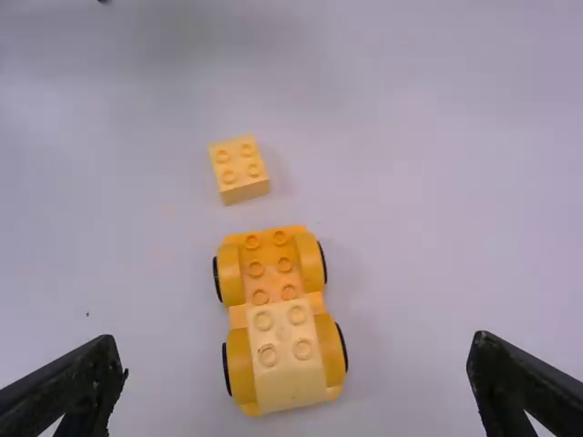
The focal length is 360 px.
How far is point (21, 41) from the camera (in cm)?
29.4
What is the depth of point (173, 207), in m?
0.234
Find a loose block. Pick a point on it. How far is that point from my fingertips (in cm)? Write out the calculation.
Where the fingertips would meet: pixel (295, 353), depth ≈ 9.5 cm
Loose block: pixel (239, 169), depth ≈ 22.5 cm
Forward = object depth − fingertip depth = 22.5 − 9.5 = 13.0 cm
Right of the fingertips ≈ -3.4 cm
Down from the fingertips ≈ -6.8 cm
Straight-line distance = √(forward² + right² + down²) = √(13.0² + (-3.4)² + (-6.8)²) = 15.1 cm
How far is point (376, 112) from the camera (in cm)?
27.6
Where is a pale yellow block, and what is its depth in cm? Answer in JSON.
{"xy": [287, 356], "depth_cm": 16.0}
